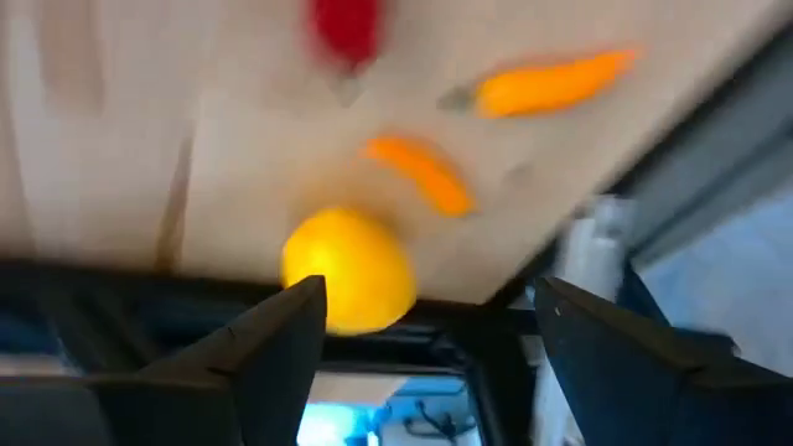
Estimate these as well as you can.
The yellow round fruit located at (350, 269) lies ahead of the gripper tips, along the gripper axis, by 6.2 cm.
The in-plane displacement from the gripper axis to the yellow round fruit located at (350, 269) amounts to 3.2 cm to the left and 2.2 cm down.
